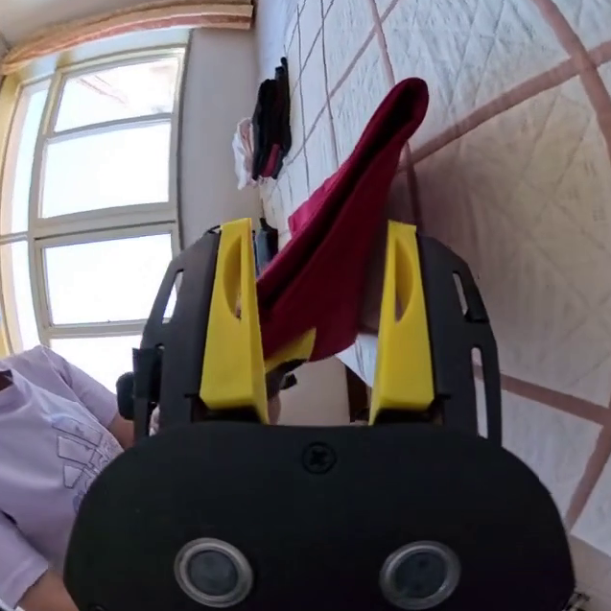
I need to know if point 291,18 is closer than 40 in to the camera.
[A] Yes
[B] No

A

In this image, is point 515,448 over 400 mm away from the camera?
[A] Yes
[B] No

B

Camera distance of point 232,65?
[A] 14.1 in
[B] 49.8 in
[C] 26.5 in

B

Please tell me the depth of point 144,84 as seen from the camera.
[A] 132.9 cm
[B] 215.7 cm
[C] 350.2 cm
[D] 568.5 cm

A

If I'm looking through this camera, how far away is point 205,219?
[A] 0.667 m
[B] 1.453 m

B

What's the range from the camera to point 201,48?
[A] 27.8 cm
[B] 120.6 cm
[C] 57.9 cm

B

